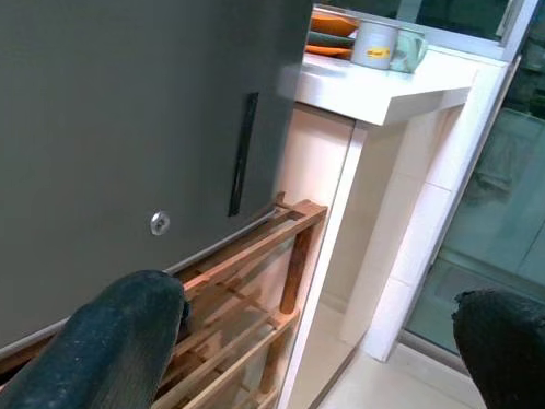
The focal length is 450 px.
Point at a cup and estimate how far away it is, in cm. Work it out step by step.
Pixel: (375, 41)
Edge pixels: (356, 40), (393, 49)
Span in pixels = √((393 - 356)² + (49 - 40)²) = 38 px
True span ≈ 7.4 cm
Distance = focal length · true span / span in pixels = 450 · 7.4 / 38 = 87.6 cm
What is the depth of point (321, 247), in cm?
64.3
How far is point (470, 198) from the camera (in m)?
1.16
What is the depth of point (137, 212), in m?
0.32
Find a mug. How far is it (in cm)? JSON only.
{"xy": [412, 46], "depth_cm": 88.2}
